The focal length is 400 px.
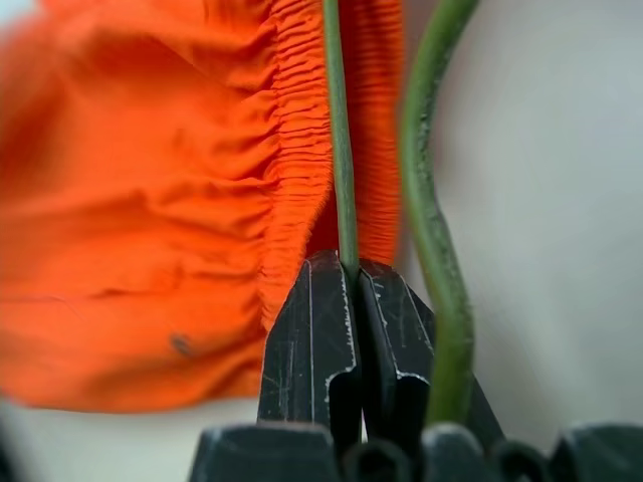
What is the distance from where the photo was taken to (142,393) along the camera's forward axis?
146 mm

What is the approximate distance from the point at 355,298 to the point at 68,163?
16.0 centimetres

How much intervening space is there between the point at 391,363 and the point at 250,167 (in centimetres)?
8.0

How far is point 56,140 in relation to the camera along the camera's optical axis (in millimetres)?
179

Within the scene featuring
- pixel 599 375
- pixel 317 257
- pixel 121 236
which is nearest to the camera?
pixel 317 257

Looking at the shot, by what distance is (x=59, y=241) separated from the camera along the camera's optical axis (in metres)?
0.172

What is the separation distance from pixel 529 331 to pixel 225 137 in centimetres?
11.2

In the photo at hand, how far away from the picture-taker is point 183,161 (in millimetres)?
139

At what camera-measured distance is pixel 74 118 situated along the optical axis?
17.6 cm

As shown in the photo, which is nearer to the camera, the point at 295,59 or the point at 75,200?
the point at 295,59

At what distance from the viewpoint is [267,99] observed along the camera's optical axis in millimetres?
115

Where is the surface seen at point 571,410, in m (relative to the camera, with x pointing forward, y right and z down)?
(0.115, 0.074, 0.050)

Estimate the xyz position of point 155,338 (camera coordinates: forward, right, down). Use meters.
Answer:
(0.137, -0.056, 0.034)

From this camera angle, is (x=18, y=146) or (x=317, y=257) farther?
(x=18, y=146)

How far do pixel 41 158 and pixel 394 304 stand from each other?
7.38 inches

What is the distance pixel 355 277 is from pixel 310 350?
0.079 ft

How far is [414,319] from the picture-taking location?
0.067m

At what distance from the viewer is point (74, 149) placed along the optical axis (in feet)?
0.574

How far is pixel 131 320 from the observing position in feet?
0.469

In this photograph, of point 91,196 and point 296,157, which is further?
point 91,196

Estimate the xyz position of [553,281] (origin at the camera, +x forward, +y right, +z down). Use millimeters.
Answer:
(122, 72, 13)

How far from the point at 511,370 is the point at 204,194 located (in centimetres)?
11.2

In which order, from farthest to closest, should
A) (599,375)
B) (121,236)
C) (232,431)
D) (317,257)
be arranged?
(121,236)
(599,375)
(317,257)
(232,431)
